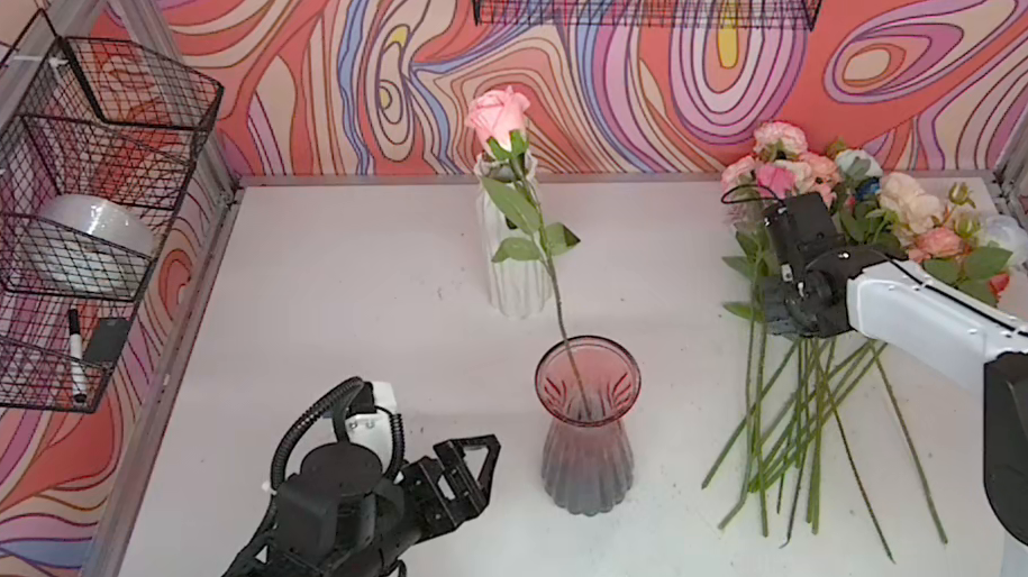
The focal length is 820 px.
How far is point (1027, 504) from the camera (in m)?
0.536
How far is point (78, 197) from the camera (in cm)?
76.0
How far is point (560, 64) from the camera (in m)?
1.144
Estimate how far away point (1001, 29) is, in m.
1.107
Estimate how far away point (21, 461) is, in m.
0.821
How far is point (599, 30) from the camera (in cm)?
110.6
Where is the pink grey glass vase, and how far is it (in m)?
(587, 386), 0.820 m
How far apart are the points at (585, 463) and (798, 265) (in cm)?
33.6
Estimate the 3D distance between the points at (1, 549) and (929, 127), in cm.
125.9
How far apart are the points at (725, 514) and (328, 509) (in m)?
0.495
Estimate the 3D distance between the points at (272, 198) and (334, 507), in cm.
82.0
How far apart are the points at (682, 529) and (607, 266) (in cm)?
37.3
